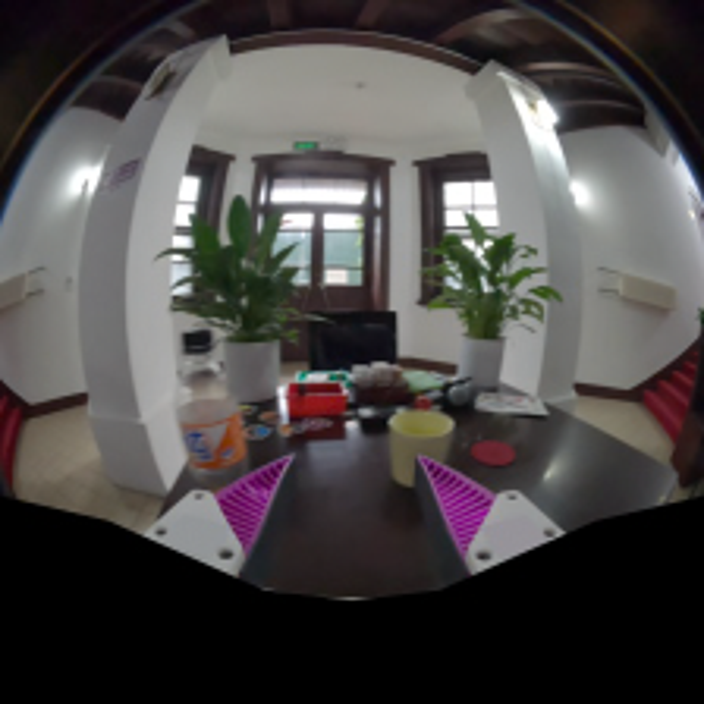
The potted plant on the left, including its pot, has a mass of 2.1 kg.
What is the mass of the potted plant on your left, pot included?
The potted plant on the left has a mass of 2.1 kg, pot included.

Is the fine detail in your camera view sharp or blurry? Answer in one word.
Blurry

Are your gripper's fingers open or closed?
My gripper's fingers are open, with a gap between them.

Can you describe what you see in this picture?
I see a dark table holding two potted plants, a pale yellow cup, a bottle with an orange label and assorted small items, in a white-walled room with columns and dark-framed windows and doors.

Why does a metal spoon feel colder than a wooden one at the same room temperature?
Metal conducts heat away from your skin faster than wood does, so it feels colder.

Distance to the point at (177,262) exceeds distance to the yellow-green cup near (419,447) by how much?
261.0 cm

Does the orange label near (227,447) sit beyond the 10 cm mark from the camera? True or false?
True

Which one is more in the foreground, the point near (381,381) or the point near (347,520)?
The point near (347,520)

